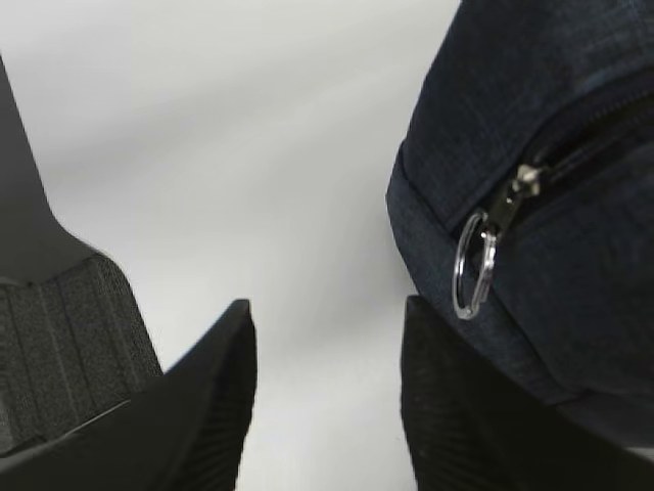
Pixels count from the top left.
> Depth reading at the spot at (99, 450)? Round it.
6 cm
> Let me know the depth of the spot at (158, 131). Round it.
30 cm
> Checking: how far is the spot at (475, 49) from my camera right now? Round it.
13 cm
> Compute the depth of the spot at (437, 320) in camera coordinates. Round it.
10 cm
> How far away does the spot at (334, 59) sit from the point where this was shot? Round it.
32 cm
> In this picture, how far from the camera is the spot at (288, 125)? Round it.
30 cm
